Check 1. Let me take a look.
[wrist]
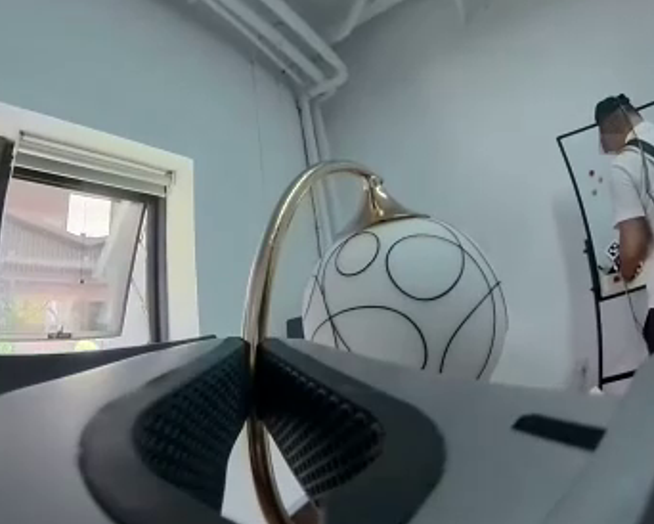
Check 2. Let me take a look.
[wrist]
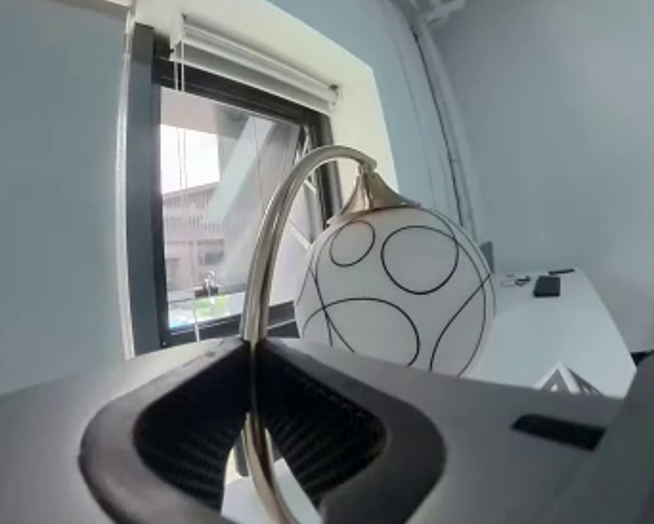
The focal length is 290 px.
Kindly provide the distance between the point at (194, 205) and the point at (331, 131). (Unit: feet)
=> approximately 2.2 ft
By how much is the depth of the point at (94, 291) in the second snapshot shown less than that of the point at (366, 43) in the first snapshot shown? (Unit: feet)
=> 5.9 ft
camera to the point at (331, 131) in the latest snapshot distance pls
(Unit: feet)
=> approximately 3.6 ft
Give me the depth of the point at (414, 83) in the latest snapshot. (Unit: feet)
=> approximately 4.8 ft
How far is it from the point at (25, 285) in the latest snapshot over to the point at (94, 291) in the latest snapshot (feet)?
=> approximately 0.4 ft
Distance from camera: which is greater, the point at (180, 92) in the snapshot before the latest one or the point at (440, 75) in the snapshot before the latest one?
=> the point at (440, 75) in the snapshot before the latest one
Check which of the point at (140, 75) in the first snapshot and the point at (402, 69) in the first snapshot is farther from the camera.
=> the point at (402, 69) in the first snapshot
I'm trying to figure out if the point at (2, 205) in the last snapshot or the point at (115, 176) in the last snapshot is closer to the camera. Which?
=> the point at (2, 205) in the last snapshot
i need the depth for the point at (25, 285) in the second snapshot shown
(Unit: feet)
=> approximately 1.0 ft
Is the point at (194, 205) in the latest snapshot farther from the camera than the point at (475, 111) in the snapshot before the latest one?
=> no
